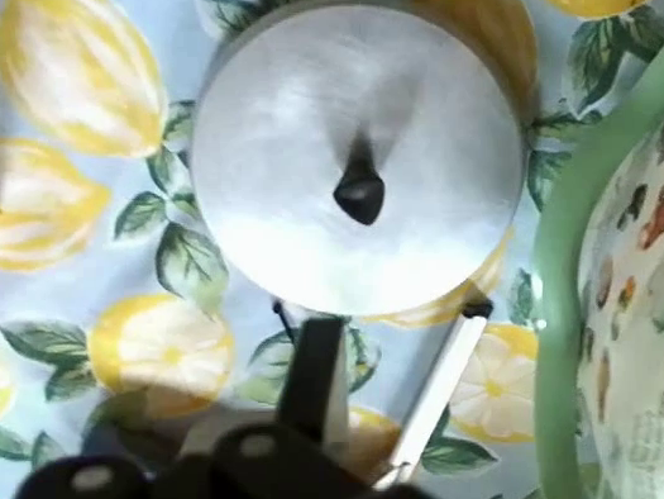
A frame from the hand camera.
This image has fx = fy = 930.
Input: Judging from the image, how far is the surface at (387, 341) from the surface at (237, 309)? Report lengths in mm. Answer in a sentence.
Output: The surface at (387, 341) and the surface at (237, 309) are 80 millimeters apart.
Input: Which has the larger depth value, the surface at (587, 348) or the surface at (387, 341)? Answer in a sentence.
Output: Ranking the surface at (587, 348) and the surface at (387, 341) by depth, the farther comes out as the surface at (387, 341).
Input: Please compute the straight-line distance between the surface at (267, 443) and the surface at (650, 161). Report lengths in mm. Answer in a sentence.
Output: Between the surface at (267, 443) and the surface at (650, 161), the distance is 280 millimeters.
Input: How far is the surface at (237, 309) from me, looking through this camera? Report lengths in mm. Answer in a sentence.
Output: The surface at (237, 309) appears at a camera distance of 485 millimeters.
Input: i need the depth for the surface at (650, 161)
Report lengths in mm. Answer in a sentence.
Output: The surface at (650, 161) sits 354 millimeters from the camera.
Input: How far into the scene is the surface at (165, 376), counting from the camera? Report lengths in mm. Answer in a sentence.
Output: The surface at (165, 376) lies at roughly 503 millimeters from the camera.
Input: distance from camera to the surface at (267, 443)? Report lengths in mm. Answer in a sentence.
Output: In camera coordinates, the surface at (267, 443) has a depth of 115 millimeters.
